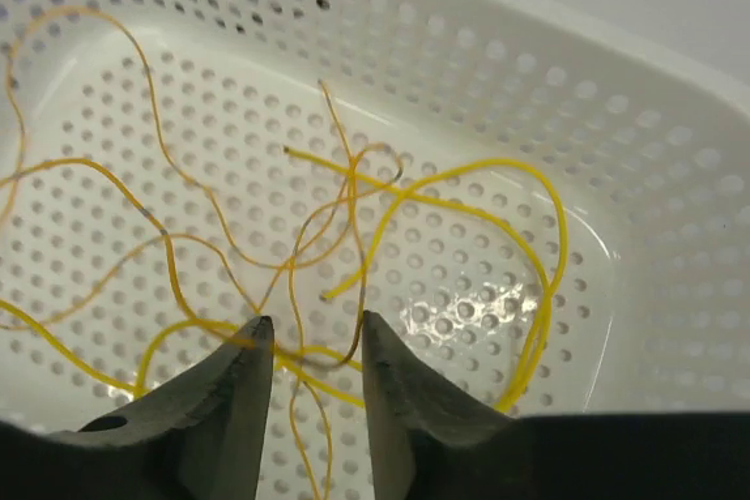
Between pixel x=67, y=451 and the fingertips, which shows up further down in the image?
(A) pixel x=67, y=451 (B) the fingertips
A
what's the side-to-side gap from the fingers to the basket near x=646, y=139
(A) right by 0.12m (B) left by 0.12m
A
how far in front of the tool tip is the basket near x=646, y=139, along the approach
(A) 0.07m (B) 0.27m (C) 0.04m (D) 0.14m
A
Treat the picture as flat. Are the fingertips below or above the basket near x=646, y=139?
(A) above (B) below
B
